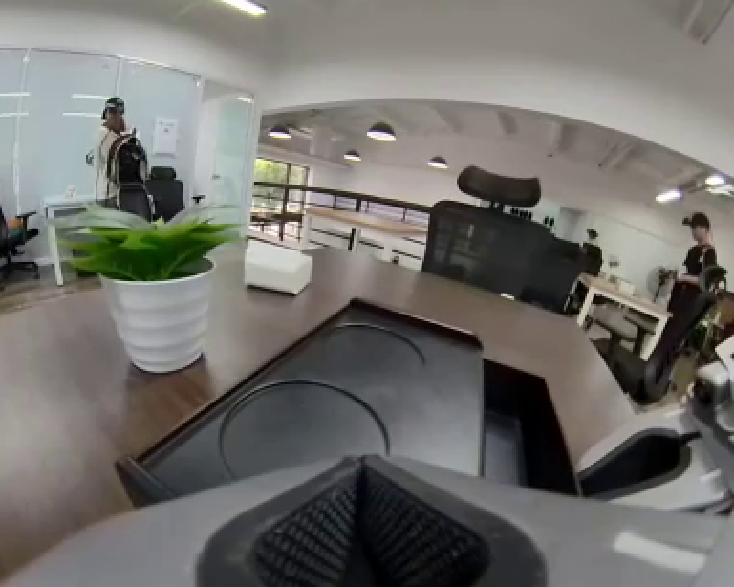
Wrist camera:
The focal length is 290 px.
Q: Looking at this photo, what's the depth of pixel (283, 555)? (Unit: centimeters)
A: 5.4 centimeters.
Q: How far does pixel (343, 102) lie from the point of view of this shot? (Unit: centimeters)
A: I'd say 318.6 centimeters.
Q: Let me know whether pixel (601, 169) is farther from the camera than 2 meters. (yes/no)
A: yes
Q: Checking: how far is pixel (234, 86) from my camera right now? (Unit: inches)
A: The depth is 134.8 inches.
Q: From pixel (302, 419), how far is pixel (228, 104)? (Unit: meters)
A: They're about 5.001 meters apart.
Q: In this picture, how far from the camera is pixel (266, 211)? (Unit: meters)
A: Estimated at 4.385 meters.
